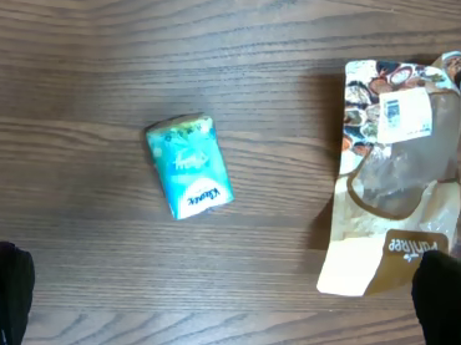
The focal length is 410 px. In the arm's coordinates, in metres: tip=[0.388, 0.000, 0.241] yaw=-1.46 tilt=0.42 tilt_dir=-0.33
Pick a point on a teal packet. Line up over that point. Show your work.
Teal packet: pixel (183, 142)
Going straight down, the gripper lands at: (165, 147)
Offset right in the image: about 0.014 m
Offset up in the image: about 0.005 m
Image right, in the arm's axes = (cos(yaw), sin(yaw)) = (cos(-1.46), sin(-1.46)) = (0.111, -0.994)
Image up, in the arm's axes = (-sin(yaw), cos(yaw)) = (0.994, 0.111)
Move = offset right * image right + offset up * image up = 0.014 * (0.111, -0.994) + 0.005 * (0.994, 0.111) = (0.007, -0.013) m
Goal = tip + move = (0.388, 0.000) + (0.007, -0.013) = (0.395, -0.013) m
Length of the move = sqrt(0.007^2 + (-0.013)^2) = 0.015 m
Lined up to begin with (within 0.02 m)? 0.015 < 0.02, so yes
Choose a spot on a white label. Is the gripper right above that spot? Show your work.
White label: pixel (405, 112)
Going straight down, the gripper lands at: (165, 147)
Offset right in the image: about 0.191 m
Offset up in the image: about 0.028 m
Image right, in the arm's axes = (cos(yaw), sin(yaw)) = (cos(-1.46), sin(-1.46)) = (0.111, -0.994)
Image up, in the arm's axes = (-sin(yaw), cos(yaw)) = (0.994, 0.111)
Move = offset right * image right + offset up * image up = 0.191 * (0.111, -0.994) + 0.028 * (0.994, 0.111) = (0.049, -0.187) m
Goal = tip + move = (0.388, 0.000) + (0.049, -0.187) = (0.437, -0.187) m
Length of the move = sqrt(0.049^2 + (-0.187)^2) = 0.193 m
Lined up (within 0.02 m)? 0.193 >= 0.02, so no
